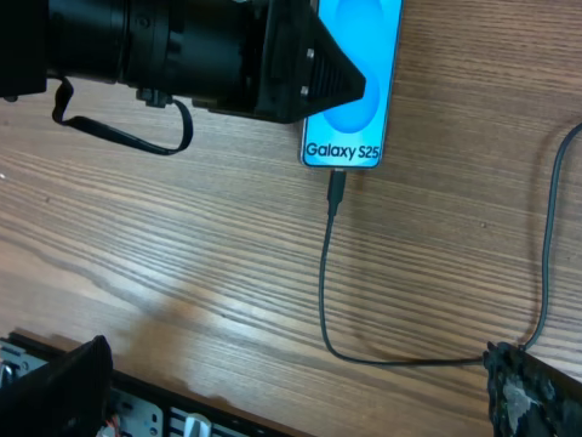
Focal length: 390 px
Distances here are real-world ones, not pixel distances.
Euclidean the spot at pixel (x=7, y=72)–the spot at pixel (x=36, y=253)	38.3 cm.
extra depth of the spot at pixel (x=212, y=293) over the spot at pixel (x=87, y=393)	30.1 cm.
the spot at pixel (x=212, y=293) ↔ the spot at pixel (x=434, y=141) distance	24.5 cm.
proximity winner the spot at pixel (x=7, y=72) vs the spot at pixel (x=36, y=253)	The spot at pixel (x=7, y=72).
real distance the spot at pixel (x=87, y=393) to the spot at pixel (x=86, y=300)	40.9 cm.
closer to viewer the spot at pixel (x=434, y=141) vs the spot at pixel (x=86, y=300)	The spot at pixel (x=434, y=141).
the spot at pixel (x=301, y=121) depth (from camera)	32.1 cm.
